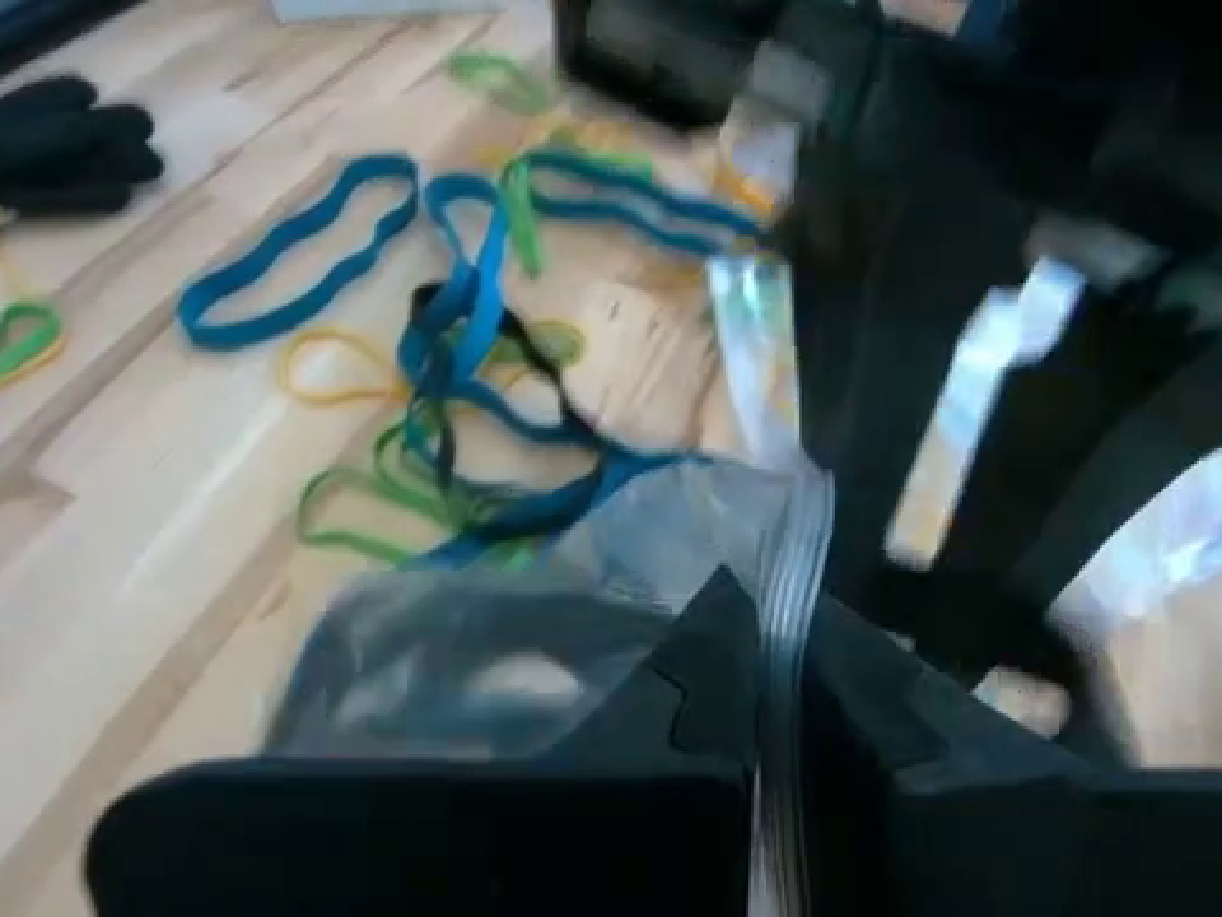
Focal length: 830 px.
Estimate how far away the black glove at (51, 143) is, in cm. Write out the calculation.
Real span ≈ 7.0 cm
Endpoints: (36, 81), (69, 212)
Span in the image = √((69 - 36)² + (212 - 81)²) = 135 px
Depth = focal length · real span / span in the image = 830 · 7.0 / 135 = 43.0 cm
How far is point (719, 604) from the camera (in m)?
0.090
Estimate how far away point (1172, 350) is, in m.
0.126
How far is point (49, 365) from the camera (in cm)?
35.5
